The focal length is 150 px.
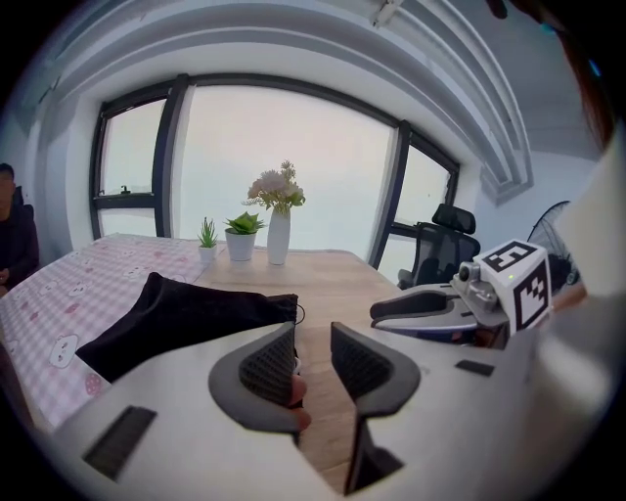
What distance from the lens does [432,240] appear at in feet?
3.06

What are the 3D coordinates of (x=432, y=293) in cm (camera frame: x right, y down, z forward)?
(15.2, 5.3, 15.3)

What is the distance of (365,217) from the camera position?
46.21 inches

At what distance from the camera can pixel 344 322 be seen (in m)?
0.30

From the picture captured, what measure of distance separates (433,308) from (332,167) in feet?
3.52

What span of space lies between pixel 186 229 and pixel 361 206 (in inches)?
53.58

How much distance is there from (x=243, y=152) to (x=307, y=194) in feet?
1.73

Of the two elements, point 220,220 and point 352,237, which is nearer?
point 220,220

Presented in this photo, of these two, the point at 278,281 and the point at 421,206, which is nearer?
the point at 278,281

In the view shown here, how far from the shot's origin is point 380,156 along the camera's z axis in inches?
40.21

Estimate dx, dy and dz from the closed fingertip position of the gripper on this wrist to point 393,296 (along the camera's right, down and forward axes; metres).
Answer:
(0.100, 0.008, 0.067)

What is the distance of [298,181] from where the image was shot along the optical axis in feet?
3.17

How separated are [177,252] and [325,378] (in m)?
0.60

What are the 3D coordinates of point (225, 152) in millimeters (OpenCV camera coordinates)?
(-574, -652, 784)

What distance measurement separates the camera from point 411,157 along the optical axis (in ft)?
3.37

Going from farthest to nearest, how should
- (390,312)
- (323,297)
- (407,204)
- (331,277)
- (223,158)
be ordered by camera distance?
1. (407,204)
2. (223,158)
3. (331,277)
4. (323,297)
5. (390,312)

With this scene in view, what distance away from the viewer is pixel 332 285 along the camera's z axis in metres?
0.43

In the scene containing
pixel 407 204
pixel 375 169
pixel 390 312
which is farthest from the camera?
pixel 407 204

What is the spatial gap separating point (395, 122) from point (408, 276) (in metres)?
1.20

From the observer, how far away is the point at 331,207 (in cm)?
108.4

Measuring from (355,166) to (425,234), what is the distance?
0.74 meters

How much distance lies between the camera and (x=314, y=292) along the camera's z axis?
0.39 metres

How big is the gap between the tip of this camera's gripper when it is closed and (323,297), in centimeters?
26.9

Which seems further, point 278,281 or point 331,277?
point 331,277

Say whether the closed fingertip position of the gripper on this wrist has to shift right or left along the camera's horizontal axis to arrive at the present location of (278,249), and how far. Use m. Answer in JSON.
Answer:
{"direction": "left", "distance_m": 0.122}

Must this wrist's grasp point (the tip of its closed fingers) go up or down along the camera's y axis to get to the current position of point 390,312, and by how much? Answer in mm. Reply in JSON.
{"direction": "down", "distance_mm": 29}

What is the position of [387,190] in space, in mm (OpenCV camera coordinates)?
(612, -493, 1077)
